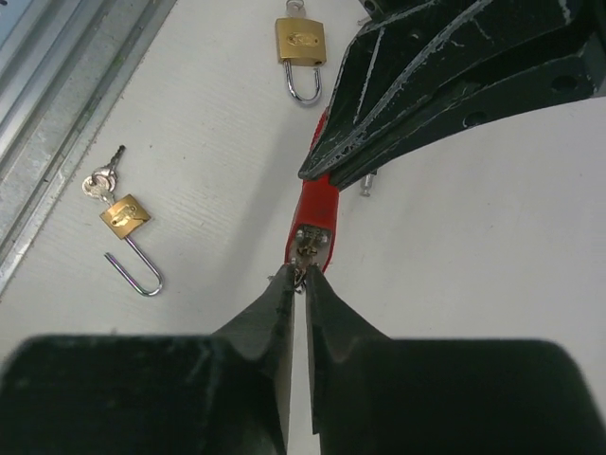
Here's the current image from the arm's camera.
I need the width of the brass padlock @ (125, 215). Reply in plain English. -> That'd be about 0.029 meters.
i need the depth for the brass padlock @ (125, 215)
Reply in plain English. -> I'd say 0.299 meters.
